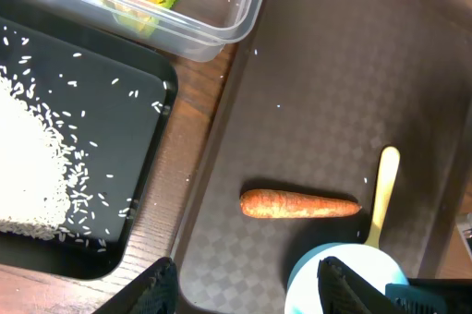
From the wrist camera view, is the carrot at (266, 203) on the gripper's left side? Reply YES or NO.
=> NO
How far ahead of the fingertips, in the direction they point, is the carrot? Tell me briefly.
=> 6.6 inches along the approach axis.
